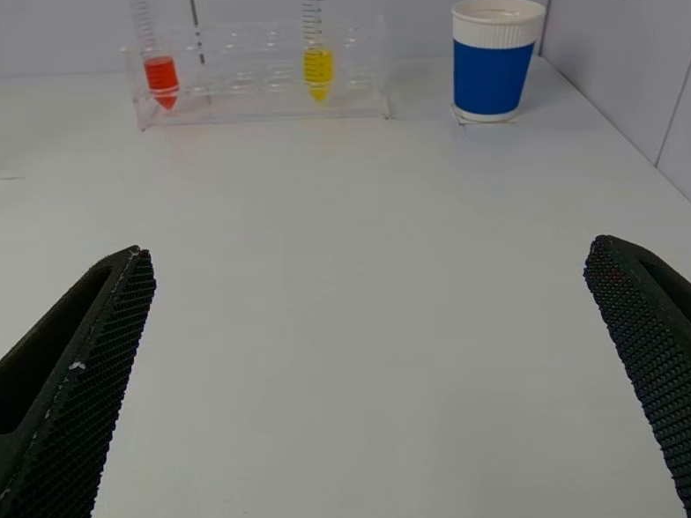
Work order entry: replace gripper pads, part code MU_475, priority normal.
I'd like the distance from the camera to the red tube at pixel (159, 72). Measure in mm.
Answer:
Somewhere near 523 mm.
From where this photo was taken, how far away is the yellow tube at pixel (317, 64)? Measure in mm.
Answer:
About 524 mm.
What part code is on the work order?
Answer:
The part code is MU_475.
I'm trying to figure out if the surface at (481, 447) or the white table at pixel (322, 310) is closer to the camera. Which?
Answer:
It's the surface at (481, 447).
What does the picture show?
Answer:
A white surface seen between two black gripper fingers, with a clear rack holding tubes of coloured liquid and a paper cup at the back.
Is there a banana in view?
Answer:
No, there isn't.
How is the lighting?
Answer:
The lighting is soft and fairly even, with only faint shadows.
